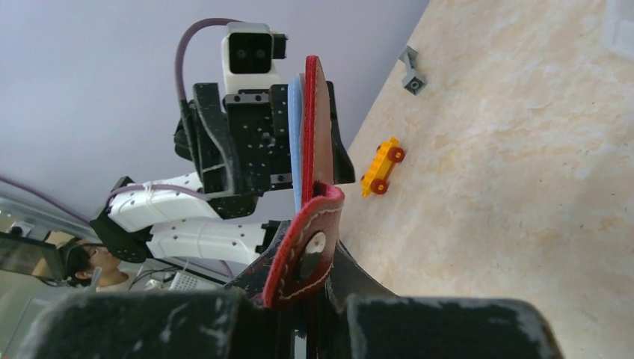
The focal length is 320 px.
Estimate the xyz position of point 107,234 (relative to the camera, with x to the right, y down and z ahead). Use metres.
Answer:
(-0.324, 0.081, 0.495)

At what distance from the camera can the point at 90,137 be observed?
2.358 feet

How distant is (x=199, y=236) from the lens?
0.536 metres

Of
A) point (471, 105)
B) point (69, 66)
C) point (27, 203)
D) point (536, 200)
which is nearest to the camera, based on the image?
point (536, 200)

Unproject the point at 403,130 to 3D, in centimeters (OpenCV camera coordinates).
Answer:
(16.3, -9.7, 61.2)

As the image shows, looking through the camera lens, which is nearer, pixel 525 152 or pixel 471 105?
pixel 525 152

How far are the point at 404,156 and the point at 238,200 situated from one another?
12.04 inches

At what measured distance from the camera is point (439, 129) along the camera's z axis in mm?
513

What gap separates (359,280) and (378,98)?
75.0cm

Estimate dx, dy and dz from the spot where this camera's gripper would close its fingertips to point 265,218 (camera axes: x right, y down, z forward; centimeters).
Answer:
(-13.5, 7.8, 71.4)

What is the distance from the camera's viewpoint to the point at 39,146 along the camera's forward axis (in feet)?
2.296

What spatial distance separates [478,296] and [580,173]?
15.3cm

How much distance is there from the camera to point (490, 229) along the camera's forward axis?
0.354 m

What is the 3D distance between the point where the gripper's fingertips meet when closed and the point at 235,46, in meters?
0.219

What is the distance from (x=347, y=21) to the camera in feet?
2.568

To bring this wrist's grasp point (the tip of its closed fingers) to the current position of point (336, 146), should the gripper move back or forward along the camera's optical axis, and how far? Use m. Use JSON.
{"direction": "forward", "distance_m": 0.113}

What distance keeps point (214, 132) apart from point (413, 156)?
0.377 m

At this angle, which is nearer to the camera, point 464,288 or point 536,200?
point 536,200

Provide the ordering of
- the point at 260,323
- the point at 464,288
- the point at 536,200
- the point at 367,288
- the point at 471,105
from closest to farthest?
1. the point at 260,323
2. the point at 367,288
3. the point at 536,200
4. the point at 464,288
5. the point at 471,105

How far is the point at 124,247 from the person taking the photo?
0.517 m

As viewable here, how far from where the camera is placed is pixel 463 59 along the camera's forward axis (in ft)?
1.772

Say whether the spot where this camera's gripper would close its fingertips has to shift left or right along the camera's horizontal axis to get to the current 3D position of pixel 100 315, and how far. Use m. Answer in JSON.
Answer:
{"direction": "left", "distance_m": 0.017}

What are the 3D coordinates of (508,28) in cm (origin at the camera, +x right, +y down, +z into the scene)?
(28.3, -22.6, 47.1)

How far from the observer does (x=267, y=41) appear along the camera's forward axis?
30.2 centimetres

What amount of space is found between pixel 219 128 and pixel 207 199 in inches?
7.65

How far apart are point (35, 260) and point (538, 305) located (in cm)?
91.7

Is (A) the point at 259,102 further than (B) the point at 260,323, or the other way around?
(A) the point at 259,102
